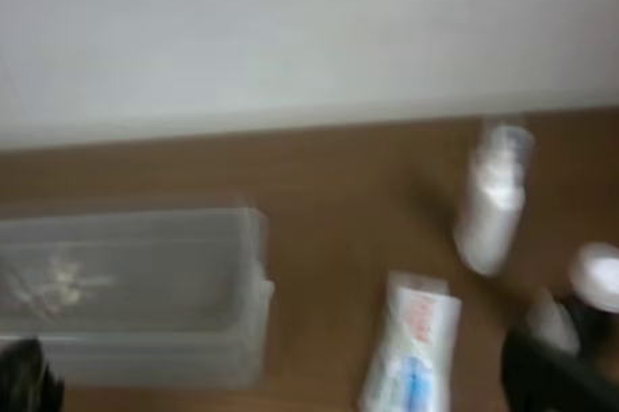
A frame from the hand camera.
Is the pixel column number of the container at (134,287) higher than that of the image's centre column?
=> no
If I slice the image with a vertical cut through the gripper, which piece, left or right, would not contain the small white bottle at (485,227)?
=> left
